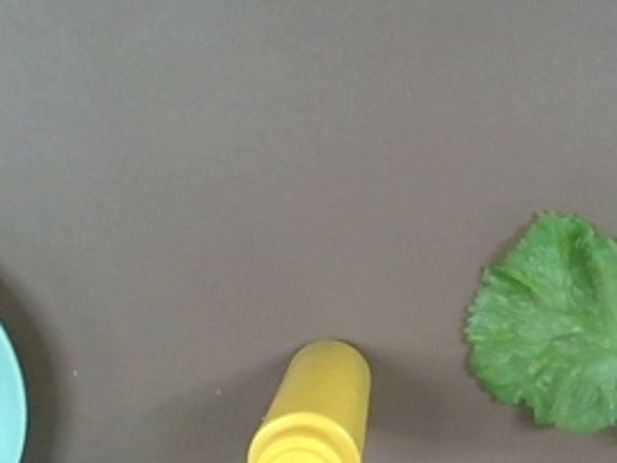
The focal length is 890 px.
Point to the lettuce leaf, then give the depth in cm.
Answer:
(595,342), 47.3 cm

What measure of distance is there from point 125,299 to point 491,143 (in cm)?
21.8

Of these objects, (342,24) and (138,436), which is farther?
(138,436)

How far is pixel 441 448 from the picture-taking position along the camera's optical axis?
1.636 ft

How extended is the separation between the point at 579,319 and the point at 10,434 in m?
0.32

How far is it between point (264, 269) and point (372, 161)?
0.273 feet

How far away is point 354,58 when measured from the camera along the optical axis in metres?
0.47

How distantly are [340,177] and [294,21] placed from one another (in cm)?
8.2

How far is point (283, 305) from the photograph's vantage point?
1.627ft

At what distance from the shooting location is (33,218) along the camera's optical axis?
1.652 feet

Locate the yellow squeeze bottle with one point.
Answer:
(313, 434)

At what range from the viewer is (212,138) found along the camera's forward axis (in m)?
0.49

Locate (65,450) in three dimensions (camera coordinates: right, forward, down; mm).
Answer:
(-140, 521, 128)

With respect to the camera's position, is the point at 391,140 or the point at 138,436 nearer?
the point at 391,140

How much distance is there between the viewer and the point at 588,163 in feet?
1.54

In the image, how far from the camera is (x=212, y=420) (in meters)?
0.51

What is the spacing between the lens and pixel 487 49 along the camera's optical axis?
467 mm

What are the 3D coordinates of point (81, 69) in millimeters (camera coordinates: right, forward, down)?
(-116, 490, -82)
